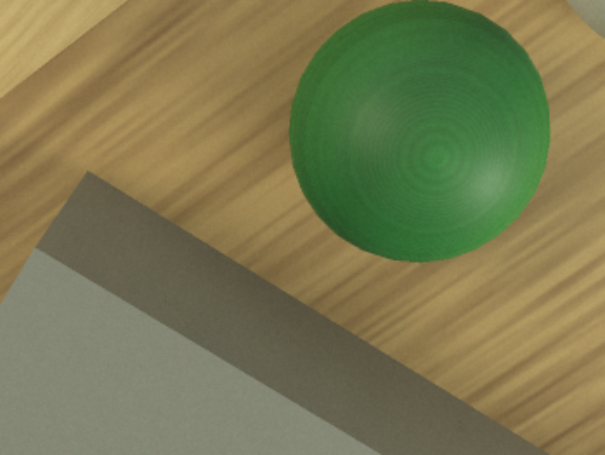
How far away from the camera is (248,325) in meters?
0.255

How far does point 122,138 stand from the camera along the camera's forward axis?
0.945 ft

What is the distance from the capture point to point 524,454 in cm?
29.8

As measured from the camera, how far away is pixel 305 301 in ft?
0.984

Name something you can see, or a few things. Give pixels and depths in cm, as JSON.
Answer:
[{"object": "ball", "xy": [420, 131], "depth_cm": 23.3}]

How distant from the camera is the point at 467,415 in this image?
297mm

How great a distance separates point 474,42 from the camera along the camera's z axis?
9.47 inches
